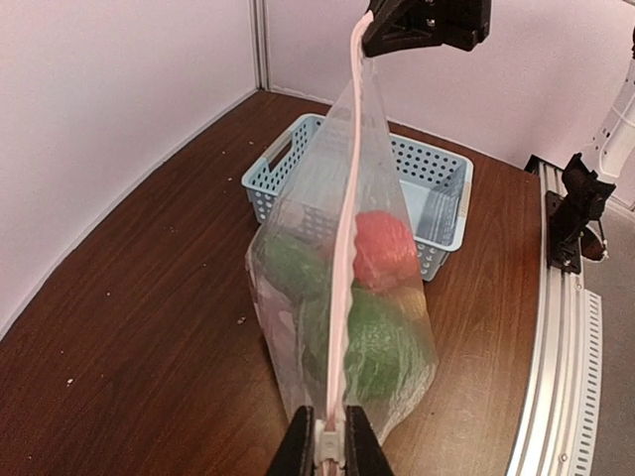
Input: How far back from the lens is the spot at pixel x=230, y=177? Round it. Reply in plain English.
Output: About 22 inches.
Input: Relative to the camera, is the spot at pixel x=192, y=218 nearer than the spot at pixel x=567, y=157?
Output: Yes
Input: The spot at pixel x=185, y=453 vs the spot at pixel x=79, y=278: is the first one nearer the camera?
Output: Yes
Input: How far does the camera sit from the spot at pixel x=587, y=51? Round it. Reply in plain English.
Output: Close to 17 inches.
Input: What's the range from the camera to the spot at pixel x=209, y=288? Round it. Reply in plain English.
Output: That's 17 inches.
